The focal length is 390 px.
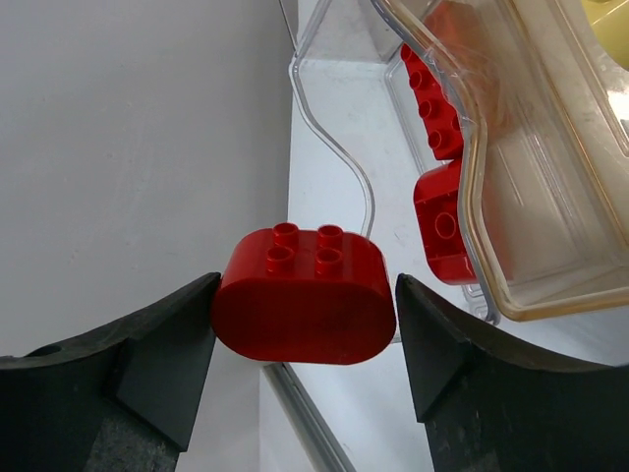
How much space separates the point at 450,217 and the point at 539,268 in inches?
1.71

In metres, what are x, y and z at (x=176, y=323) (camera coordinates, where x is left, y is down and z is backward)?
(0.040, 0.024, -0.104)

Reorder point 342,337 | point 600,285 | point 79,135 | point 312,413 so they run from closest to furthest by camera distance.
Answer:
point 342,337
point 600,285
point 79,135
point 312,413

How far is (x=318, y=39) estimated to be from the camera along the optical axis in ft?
0.651

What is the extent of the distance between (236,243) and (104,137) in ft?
0.583

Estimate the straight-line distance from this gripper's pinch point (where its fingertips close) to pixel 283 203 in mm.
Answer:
320

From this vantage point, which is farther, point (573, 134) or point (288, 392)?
point (288, 392)

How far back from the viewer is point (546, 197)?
160 mm

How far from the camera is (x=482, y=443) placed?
0.233 feet

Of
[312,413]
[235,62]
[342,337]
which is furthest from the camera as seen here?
[312,413]

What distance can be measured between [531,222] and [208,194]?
1.112ft

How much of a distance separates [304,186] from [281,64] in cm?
13.8

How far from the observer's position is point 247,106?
0.405 m

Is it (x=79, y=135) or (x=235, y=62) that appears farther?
(x=235, y=62)

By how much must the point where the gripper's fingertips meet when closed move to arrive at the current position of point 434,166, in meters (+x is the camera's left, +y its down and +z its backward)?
(-0.068, -0.056, -0.066)

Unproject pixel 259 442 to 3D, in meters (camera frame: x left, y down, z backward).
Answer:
(0.104, 0.345, -0.633)

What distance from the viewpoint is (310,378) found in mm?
427

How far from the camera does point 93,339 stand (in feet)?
0.271

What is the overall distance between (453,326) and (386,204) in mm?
173

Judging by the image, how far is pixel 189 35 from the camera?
0.357 metres

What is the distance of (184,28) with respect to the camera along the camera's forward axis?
1.156 ft

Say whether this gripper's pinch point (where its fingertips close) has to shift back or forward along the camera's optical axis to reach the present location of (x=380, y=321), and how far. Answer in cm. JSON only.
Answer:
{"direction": "back", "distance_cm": 3.0}

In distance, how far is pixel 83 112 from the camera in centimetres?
34.4

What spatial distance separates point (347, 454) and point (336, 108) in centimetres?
31.9

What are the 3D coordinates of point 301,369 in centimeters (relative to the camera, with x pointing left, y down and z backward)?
(2.5, 15.8, -44.6)

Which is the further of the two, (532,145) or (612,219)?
(532,145)

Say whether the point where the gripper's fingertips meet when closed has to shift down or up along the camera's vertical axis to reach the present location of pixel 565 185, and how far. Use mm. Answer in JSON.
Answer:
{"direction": "up", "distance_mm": 38}
